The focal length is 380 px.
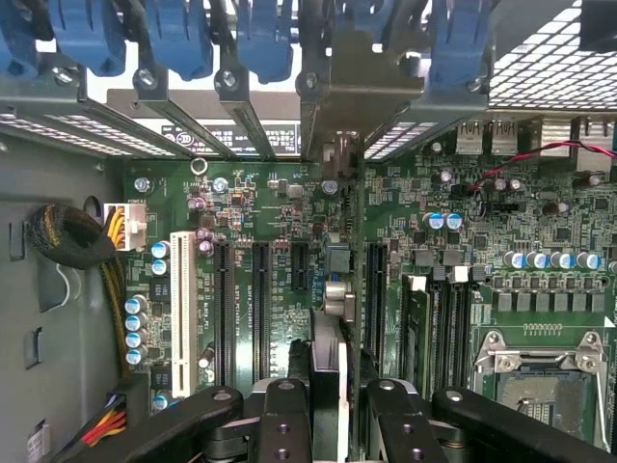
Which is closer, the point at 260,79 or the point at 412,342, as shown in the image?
the point at 260,79

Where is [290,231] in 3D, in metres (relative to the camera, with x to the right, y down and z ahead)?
(-0.009, -0.003, 0.205)

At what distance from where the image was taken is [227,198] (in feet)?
0.666

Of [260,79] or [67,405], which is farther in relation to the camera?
[67,405]

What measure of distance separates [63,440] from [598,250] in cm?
28.4

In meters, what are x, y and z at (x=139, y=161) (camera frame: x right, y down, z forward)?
(-0.090, -0.040, 0.201)

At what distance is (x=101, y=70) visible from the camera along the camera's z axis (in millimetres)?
87

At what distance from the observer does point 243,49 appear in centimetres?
8.2

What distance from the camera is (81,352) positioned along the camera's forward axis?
0.177 m

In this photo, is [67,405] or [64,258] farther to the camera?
[67,405]

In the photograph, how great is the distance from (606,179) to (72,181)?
27.2 cm

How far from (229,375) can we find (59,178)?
12.7cm

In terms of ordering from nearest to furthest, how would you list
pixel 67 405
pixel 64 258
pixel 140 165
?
pixel 64 258 → pixel 67 405 → pixel 140 165

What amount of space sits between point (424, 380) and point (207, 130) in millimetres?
160

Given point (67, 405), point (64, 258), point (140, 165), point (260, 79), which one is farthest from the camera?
point (140, 165)

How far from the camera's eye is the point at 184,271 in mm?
192

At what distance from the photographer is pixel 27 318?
5.66 inches

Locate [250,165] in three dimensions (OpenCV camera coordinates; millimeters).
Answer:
(-31, -38, 202)

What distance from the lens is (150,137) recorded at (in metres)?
0.145

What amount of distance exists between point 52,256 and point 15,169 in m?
0.034

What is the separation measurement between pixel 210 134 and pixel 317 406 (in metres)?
0.102

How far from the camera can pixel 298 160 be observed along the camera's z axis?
20.1 cm

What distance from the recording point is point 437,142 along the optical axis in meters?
0.195
